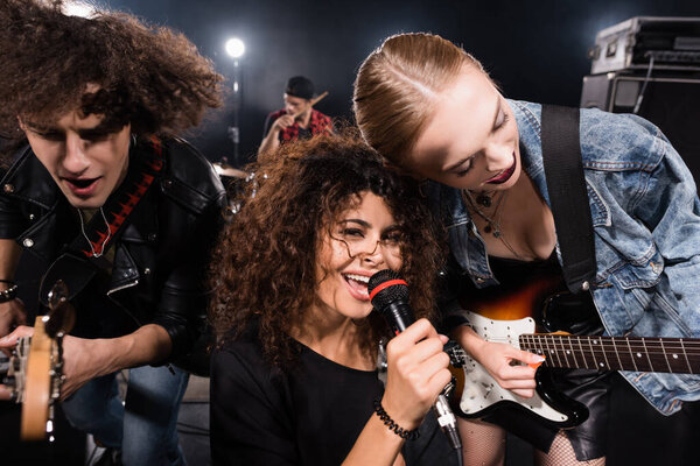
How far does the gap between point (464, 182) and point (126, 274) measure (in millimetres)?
1164

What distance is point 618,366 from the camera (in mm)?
1507

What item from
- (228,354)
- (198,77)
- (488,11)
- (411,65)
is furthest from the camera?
(488,11)

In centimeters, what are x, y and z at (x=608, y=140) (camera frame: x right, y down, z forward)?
(73, -26, 142)

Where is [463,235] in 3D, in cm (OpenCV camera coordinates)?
(38, 1, 169)

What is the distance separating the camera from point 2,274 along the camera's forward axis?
171 centimetres

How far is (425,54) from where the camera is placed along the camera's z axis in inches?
47.1

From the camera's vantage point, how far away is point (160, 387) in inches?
76.0

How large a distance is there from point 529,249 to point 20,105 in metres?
1.57

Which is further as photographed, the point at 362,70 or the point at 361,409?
the point at 361,409

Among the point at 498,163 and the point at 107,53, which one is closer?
the point at 498,163

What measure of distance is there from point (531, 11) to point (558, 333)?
6.54 metres

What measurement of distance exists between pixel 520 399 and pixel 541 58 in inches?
259

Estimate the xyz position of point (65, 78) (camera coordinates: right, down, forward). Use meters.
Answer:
(-0.77, -0.42, 1.35)

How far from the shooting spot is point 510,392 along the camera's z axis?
1751 millimetres

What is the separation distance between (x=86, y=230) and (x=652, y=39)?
10.3 ft

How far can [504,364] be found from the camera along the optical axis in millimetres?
1608

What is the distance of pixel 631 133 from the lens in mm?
1385

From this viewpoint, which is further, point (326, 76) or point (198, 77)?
point (326, 76)

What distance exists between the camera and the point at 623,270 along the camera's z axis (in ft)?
5.08

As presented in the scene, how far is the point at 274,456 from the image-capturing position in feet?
4.27

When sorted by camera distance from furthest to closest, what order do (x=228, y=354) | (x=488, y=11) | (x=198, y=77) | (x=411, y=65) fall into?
(x=488, y=11), (x=198, y=77), (x=228, y=354), (x=411, y=65)

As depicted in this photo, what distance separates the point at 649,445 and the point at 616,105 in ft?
6.29
